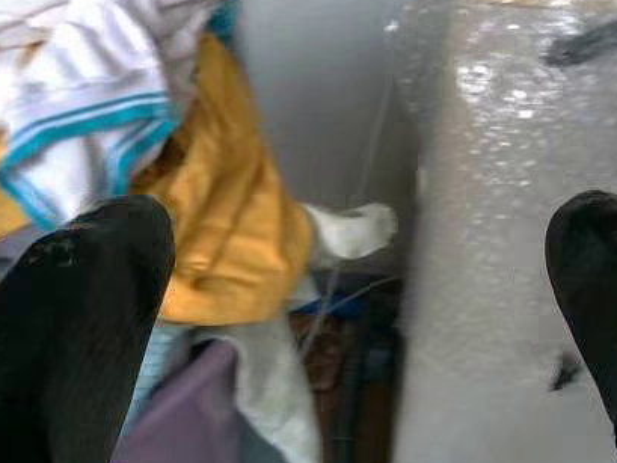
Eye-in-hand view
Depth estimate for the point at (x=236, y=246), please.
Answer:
It's about 46.9 cm away.
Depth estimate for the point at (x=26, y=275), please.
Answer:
It's about 7.1 cm away.
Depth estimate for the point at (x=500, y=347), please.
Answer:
It's about 54.2 cm away.
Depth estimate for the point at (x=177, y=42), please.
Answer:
It's about 42.0 cm away.
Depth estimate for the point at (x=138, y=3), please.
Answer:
It's about 41.1 cm away.
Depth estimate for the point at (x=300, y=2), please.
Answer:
It's about 95.1 cm away.
